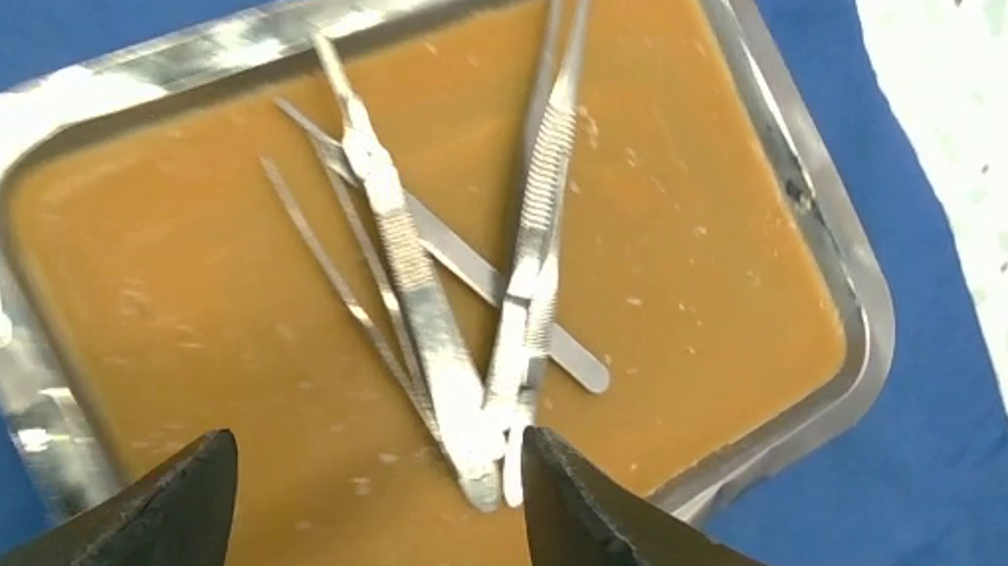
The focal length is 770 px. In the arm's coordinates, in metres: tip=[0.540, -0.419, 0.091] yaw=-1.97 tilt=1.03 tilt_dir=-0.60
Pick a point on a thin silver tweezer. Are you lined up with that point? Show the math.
Thin silver tweezer: at (456, 394)
Where the gripper would land if it went straight down: (316, 439)
Offset right in the picture ~ 0.038 m
Offset up in the picture ~ 0.012 m
Picture right, in the arm's axes = (cos(yaw), sin(yaw)) = (cos(-1.97), sin(-1.97)) = (-0.389, -0.921)
Picture up, in the arm's axes = (-sin(yaw), cos(yaw)) = (0.921, -0.389)
Move = offset right * picture right + offset up * picture up = 0.038 * (-0.389, -0.921) + 0.012 * (0.921, -0.389) = (-0.004, -0.040) m
Goal = tip + move = (0.540, -0.419) + (-0.004, -0.040) = (0.536, -0.459) m
Length of the move = sqrt((-0.004)**2 + (-0.040)**2) = 0.040 m
Lined up (within 0.02 m)? 0.040 >= 0.02, so no
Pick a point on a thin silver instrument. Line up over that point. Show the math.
Thin silver instrument: at (452, 252)
Where the gripper would land if it went straight down: (316, 439)
Offset right in the picture ~ 0.037 m
Offset up in the picture ~ 0.053 m
Picture right, in the arm's axes = (cos(yaw), sin(yaw)) = (cos(-1.97), sin(-1.97)) = (-0.389, -0.921)
Picture up, in the arm's axes = (-sin(yaw), cos(yaw)) = (0.921, -0.389)
Move = offset right * picture right + offset up * picture up = 0.037 * (-0.389, -0.921) + 0.053 * (0.921, -0.389) = (0.034, -0.055) m
Goal = tip + move = (0.540, -0.419) + (0.034, -0.055) = (0.574, -0.474) m
Length of the move = sqrt(0.034**2 + (-0.055)**2) = 0.065 m
Lined up already (within 0.02 m)? 0.065 >= 0.02, so no
